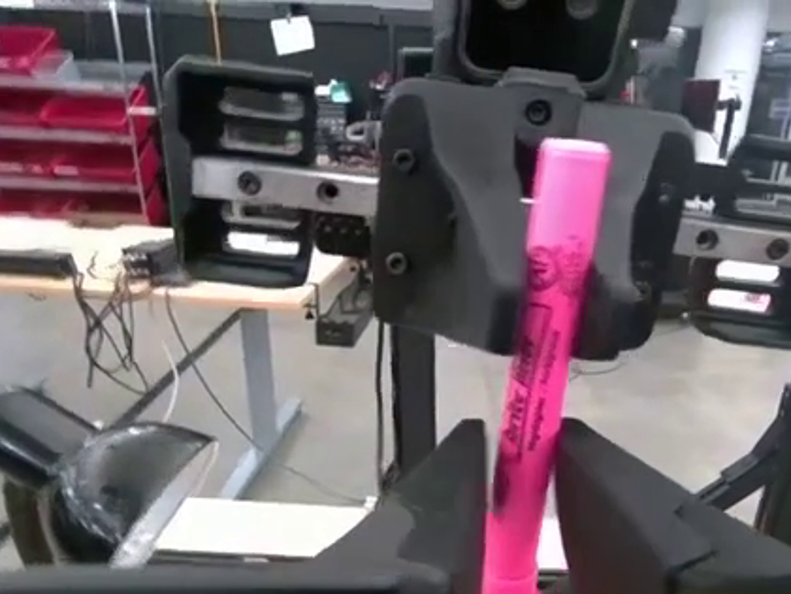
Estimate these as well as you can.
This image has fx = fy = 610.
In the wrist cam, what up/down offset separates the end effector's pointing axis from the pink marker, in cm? Offset is 5.0 cm up.
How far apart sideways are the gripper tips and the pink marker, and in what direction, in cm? For the pink marker: 0.6 cm right.
